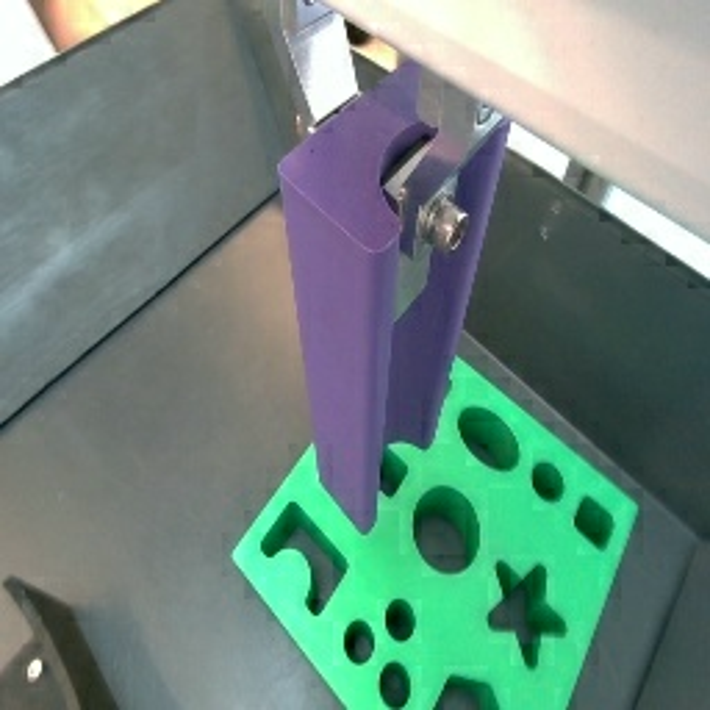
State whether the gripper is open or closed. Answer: The gripper's purple fingers look closed or nearly closed, but it's hard to be certain from this angle.
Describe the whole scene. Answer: A bright green board with holes shaped like circles, an oval, a star and other outlines lies on a dark grey surface. Purple parts attached to metal brackets with a bolt reach down over the board from above. Dark grey walls surround the area, and a black bracket-like piece is visible at the lower left.
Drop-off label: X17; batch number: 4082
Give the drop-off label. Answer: The drop-off label is X17.
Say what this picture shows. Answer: A purple gripper with metal fittings is positioned over a green board with cutouts of various shapes inside a dark-walled bin.
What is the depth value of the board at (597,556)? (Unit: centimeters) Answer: about 32.8 centimeters
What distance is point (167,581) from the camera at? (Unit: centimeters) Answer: about 37.1 centimeters
